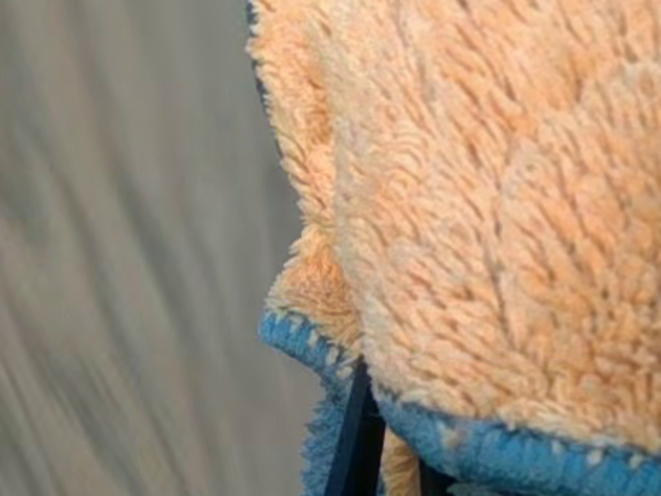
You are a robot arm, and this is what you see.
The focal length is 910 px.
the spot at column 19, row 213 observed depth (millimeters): 219
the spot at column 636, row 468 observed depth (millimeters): 70
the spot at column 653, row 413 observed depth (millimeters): 69
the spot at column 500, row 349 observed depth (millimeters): 71
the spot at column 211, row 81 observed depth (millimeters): 174
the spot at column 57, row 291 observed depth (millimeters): 229
